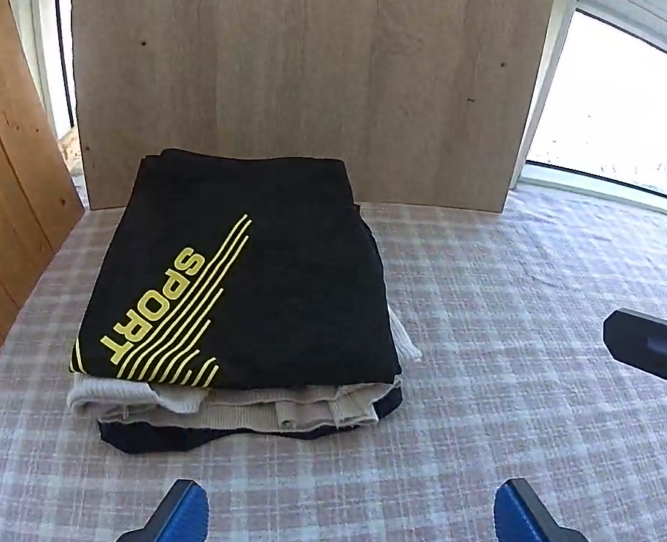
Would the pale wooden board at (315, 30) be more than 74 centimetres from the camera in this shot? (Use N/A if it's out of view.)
No

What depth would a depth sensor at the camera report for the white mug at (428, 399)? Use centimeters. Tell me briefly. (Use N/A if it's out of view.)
N/A

